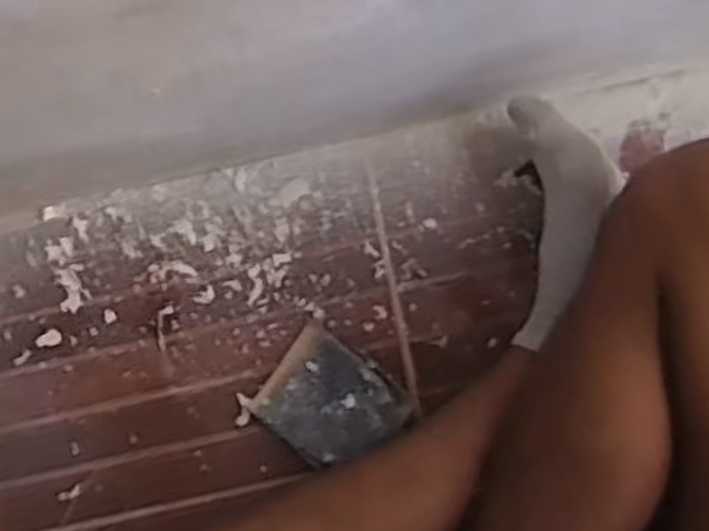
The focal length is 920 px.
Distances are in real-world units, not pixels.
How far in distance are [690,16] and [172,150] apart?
37.2cm

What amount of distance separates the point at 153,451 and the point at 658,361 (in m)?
0.379

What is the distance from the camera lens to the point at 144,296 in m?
0.723

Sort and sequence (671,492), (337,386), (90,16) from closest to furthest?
1. (90,16)
2. (671,492)
3. (337,386)

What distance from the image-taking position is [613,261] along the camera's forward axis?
0.511m

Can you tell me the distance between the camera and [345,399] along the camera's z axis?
0.661 metres

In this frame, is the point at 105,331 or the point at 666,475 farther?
the point at 105,331

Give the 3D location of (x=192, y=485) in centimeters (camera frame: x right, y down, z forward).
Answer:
(-11.4, 15.8, 68.9)

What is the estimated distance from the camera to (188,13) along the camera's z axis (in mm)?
483

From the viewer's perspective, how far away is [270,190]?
72.1 cm

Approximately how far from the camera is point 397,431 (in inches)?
25.83

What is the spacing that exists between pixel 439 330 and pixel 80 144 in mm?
273

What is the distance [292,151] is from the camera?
0.729 meters

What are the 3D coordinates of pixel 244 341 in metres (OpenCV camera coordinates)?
(-0.079, 0.056, 0.699)

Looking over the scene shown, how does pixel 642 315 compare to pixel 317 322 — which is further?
pixel 317 322

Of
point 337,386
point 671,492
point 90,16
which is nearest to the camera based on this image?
point 90,16

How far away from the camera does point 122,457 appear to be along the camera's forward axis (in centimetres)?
70.1

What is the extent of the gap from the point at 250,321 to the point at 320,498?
6.30 inches

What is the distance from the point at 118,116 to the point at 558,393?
1.048ft

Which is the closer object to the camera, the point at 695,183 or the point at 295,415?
the point at 695,183

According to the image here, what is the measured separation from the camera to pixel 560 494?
55.3cm

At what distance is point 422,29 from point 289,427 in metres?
0.295

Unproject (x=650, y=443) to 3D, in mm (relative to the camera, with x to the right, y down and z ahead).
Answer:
(171, 103, 518)
